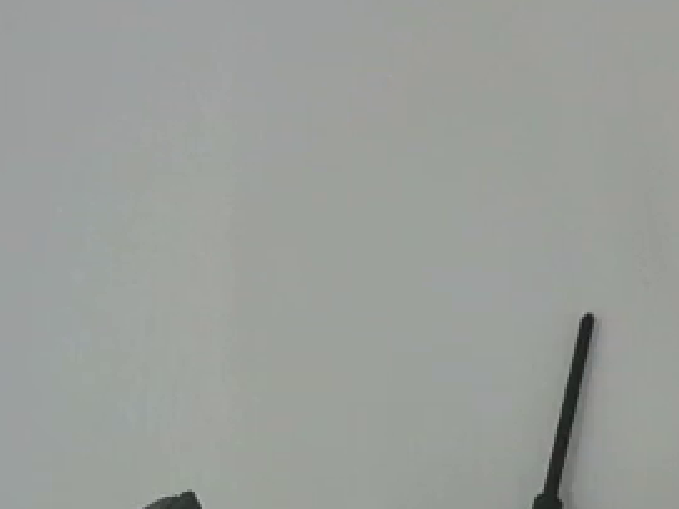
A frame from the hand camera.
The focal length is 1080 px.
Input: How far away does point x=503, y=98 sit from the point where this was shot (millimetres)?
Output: That's 410 millimetres.
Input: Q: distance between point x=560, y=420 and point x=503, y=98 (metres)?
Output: Best guess: 0.143 metres.
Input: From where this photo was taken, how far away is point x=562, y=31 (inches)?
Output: Its depth is about 16.8 inches.
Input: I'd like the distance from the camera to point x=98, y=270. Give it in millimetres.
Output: 402 millimetres.
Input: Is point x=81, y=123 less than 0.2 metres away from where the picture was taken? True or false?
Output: false
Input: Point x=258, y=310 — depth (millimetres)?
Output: About 374 millimetres from the camera.
